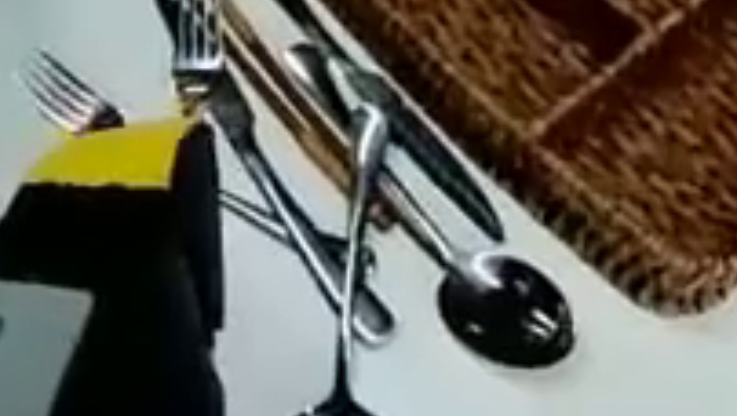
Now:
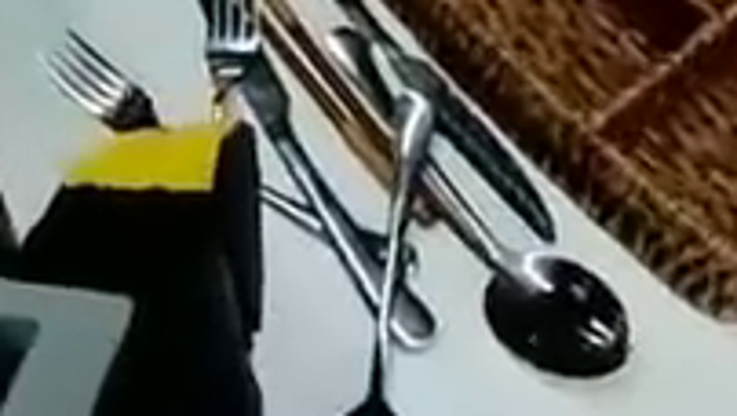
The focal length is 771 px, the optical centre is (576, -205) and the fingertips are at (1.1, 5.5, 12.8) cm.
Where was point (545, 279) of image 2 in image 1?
[493, 276]
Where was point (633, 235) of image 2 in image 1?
[574, 234]
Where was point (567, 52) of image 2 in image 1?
[511, 65]
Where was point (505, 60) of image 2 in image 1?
[449, 73]
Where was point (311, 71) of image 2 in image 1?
[272, 86]
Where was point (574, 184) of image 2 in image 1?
[519, 188]
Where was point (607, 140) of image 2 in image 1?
[547, 147]
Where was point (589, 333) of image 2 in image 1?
[533, 325]
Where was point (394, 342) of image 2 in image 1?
[356, 338]
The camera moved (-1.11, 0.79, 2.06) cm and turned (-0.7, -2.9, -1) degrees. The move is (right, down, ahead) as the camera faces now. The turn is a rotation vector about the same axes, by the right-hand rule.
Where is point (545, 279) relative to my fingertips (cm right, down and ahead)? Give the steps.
In image 1: (493, 276)
Lens distortion: too large to triangulate
Depth by eye ~ 24.4 cm
Right of the camera ~ -1.2 cm
Down from the camera ~ 17.9 cm
Offset = (right, down, depth) - fingertips = (-1.2, 17.9, 24.4) - (1.1, 5.5, 12.8) = (-2.3, 12.4, 11.6) cm
Between the fingers? no
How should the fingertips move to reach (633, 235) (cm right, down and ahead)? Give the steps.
In image 1: (574, 234)
Lens distortion: too large to triangulate
Depth by eye ~ 26.2 cm
Right of the camera ~ 2.2 cm
Down from the camera ~ 17.0 cm
Offset = (right, down, depth) - fingertips = (2.2, 17.0, 26.2) - (1.1, 5.5, 12.8) = (1.1, 11.5, 13.4) cm
Between the fingers? no
